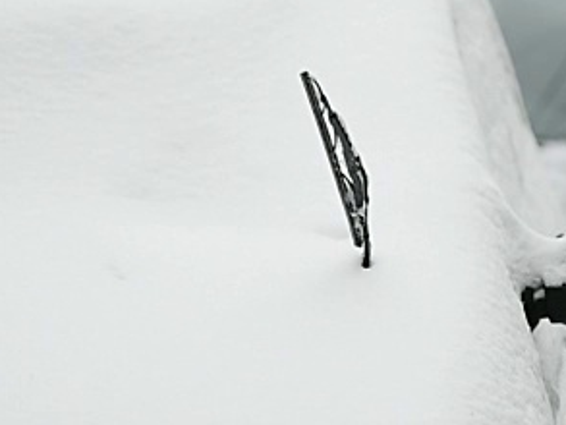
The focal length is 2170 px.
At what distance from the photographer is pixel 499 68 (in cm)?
428

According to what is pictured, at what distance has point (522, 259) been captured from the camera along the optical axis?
3496mm

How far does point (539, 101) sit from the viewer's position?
249 inches

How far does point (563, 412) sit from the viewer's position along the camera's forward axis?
11.8ft

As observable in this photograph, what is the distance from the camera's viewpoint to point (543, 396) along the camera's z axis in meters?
3.24
